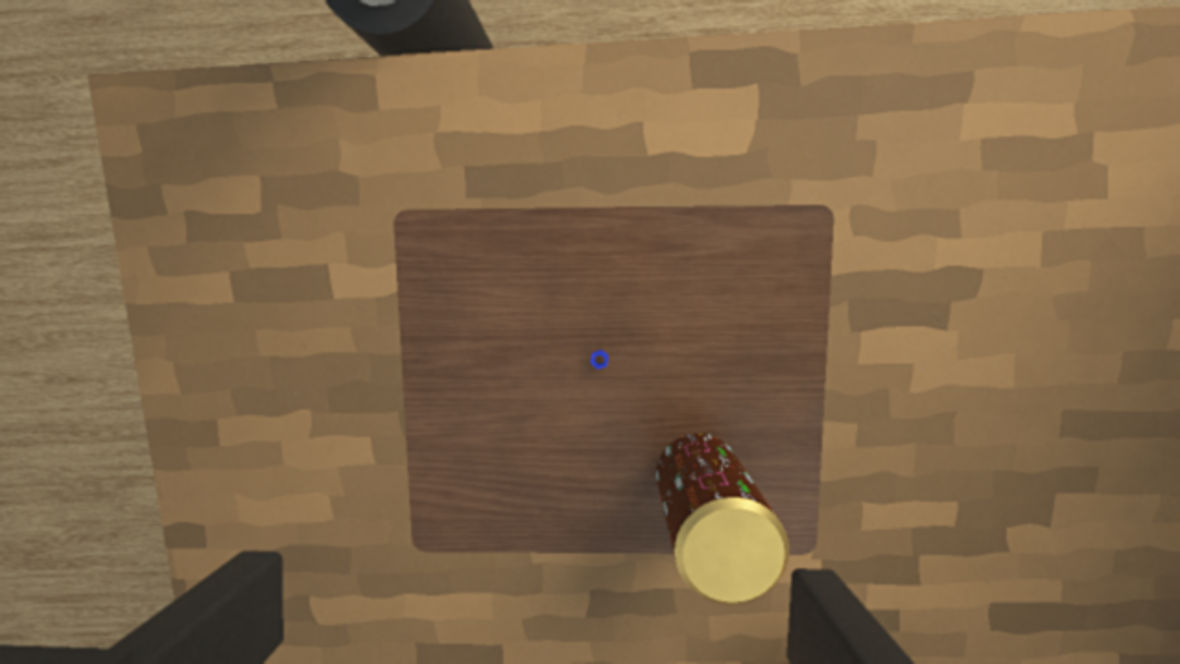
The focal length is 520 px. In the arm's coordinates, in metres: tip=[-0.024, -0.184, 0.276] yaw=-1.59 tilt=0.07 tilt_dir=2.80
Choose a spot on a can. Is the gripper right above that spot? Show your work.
Can: at (719, 521)
Spot straight below the gripper: (586, 354)
Offset right in the picture ~ 0.082 m
Offset up in the picture ~ -0.071 m
Picture right, in the arm's axes = (cos(yaw), sin(yaw)) = (cos(-1.59), sin(-1.59)) = (-0.019, -1.000)
Picture up, in the arm's axes = (-sin(yaw), cos(yaw)) = (1.000, -0.019)
Move = offset right * picture right + offset up * picture up = 0.082 * (-0.019, -1.000) + (-0.071) * (1.000, -0.019) = (-0.073, -0.081) m
New position = tip + move = (-0.024, -0.184) + (-0.073, -0.081) = (-0.097, -0.265) m
Distance to move = sqrt((-0.073)**2 + (-0.081)**2) = 0.109 m
Lined up (within 0.02 m)? 0.109 >= 0.02, so no
